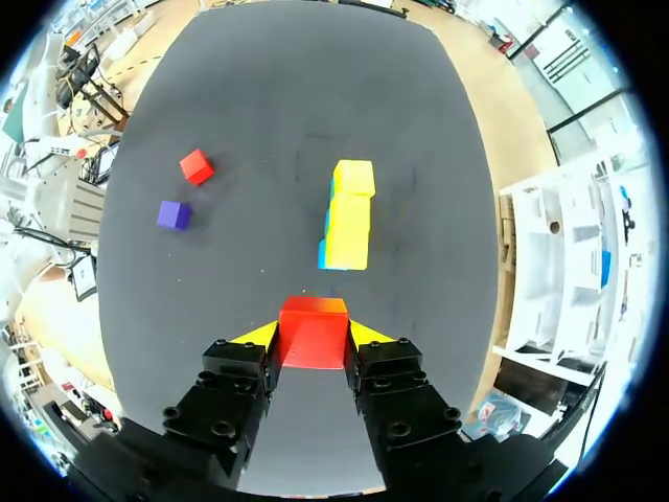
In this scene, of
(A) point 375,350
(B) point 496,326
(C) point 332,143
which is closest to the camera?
(A) point 375,350

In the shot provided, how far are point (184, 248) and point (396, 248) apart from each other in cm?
27.2

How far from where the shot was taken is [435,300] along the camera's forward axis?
0.273 m

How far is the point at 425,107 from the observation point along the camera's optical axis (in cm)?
29.9

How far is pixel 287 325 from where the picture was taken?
9.4cm

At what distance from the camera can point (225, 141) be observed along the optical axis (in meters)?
0.259

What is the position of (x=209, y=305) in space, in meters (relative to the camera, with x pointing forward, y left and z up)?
(0.242, 0.137, -0.077)

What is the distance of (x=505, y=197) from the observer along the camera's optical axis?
3.689 feet

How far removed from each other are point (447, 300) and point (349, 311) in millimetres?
150

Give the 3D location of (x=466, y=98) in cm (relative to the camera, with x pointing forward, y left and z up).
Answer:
(31.7, -31.2, 30.9)

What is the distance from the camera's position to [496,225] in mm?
295

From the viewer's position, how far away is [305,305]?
0.337ft

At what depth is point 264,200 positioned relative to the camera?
0.259 metres

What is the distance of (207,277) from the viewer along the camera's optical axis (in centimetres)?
24.4

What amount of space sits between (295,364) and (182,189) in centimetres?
26.5

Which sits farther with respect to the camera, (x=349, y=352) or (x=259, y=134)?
(x=259, y=134)

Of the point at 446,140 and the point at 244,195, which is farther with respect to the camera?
the point at 446,140

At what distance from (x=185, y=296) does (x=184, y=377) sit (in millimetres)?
124

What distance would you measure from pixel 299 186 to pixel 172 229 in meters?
0.176

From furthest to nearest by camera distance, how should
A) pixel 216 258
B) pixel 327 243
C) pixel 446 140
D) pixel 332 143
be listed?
pixel 446 140, pixel 332 143, pixel 216 258, pixel 327 243

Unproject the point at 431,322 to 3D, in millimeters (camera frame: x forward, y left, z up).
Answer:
(270, -156, -111)

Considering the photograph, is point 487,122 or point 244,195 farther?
point 487,122

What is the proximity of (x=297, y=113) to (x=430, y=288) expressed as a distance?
0.306 meters
